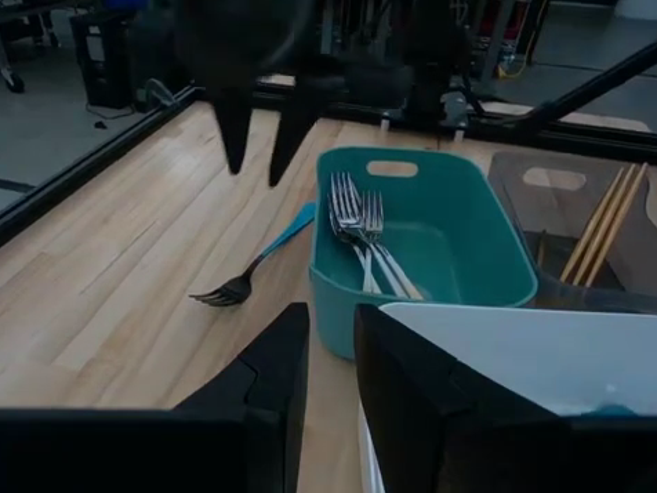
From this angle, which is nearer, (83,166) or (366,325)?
(366,325)

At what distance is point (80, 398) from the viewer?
0.915ft

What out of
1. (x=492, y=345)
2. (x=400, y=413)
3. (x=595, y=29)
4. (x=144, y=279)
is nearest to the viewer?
(x=400, y=413)

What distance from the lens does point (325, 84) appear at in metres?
0.268

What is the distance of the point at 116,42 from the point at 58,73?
971 mm

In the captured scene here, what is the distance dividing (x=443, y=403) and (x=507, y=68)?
13.184 ft

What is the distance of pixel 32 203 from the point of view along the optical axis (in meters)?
0.433

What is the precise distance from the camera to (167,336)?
328 millimetres

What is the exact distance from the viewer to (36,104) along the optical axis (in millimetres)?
2856

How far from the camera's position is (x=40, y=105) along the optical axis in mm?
2839

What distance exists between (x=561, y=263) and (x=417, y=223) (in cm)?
13.9

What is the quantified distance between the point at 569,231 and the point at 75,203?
0.517 metres

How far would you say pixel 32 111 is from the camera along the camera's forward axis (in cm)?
276.5

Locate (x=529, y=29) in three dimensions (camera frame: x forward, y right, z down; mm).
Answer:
(3467, 1502, -1629)

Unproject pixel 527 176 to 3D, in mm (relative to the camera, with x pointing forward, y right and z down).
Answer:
(444, 191, -68)

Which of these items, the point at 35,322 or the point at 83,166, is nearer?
the point at 35,322

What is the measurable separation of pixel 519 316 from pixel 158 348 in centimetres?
24.3

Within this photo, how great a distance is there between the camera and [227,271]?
393mm

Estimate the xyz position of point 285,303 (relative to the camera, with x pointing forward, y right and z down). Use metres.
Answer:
(0.367, -0.037, 0.047)

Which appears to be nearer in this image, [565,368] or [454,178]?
[565,368]

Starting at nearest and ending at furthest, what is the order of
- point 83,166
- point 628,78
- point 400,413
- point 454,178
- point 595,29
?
1. point 400,413
2. point 454,178
3. point 83,166
4. point 628,78
5. point 595,29

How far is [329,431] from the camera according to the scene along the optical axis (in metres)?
0.280

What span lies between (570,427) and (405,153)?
0.420 metres
